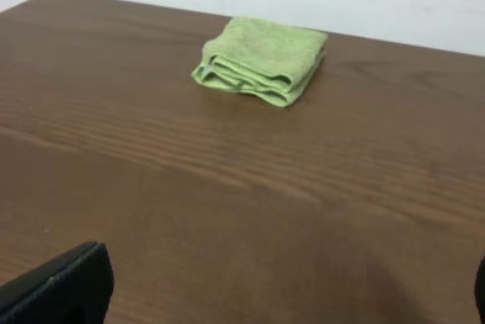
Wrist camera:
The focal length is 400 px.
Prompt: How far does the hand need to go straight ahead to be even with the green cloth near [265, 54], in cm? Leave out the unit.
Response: 38.7

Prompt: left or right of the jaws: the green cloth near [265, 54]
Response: left

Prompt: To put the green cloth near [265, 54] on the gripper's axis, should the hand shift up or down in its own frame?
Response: down

